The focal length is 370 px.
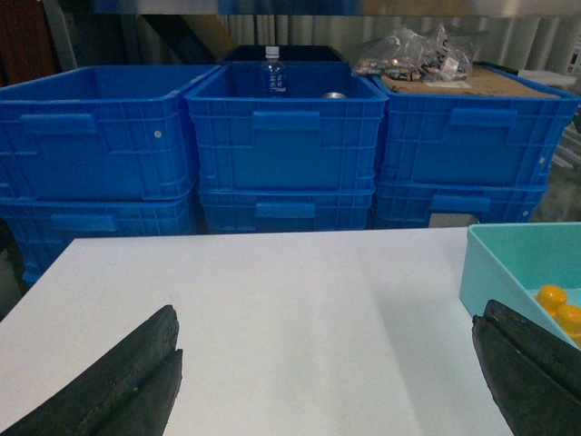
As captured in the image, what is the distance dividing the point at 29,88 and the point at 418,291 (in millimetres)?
715

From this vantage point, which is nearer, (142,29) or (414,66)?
(414,66)

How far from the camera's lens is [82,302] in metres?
0.469

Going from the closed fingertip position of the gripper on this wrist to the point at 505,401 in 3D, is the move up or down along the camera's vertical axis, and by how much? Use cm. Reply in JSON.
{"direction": "down", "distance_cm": 2.1}

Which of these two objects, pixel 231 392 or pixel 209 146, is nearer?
pixel 231 392

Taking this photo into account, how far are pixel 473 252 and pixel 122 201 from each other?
52.1 cm

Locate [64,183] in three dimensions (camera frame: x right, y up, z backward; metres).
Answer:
(-0.372, 0.071, -0.576)

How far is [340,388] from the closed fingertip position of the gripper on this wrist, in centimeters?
29.5

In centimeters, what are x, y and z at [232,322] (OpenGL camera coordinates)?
(-8.0, -11.4, -43.9)

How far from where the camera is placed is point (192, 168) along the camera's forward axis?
626mm

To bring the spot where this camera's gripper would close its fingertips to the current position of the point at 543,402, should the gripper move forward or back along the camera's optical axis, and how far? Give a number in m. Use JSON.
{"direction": "back", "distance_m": 0.021}

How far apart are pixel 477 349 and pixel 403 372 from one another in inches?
11.74

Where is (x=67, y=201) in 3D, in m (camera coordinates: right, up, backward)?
(-0.377, 0.044, -0.593)

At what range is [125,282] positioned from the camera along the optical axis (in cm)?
50.5

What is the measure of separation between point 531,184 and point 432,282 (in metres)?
0.331

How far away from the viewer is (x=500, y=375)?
92mm

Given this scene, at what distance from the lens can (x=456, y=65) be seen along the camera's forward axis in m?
0.781

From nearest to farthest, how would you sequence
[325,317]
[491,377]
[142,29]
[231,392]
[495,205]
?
[491,377], [231,392], [325,317], [495,205], [142,29]

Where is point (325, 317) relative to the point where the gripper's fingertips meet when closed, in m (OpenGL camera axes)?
(0.022, -0.086, -0.346)

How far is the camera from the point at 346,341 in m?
0.412

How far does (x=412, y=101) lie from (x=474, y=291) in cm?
33.0

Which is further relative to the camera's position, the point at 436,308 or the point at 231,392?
the point at 436,308

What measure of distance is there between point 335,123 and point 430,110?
6.56 inches

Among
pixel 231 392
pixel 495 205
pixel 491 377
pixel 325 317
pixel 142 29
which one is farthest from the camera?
pixel 142 29

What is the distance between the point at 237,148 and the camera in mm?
594

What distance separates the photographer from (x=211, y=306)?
464 mm

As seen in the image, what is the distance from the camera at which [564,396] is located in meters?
0.073
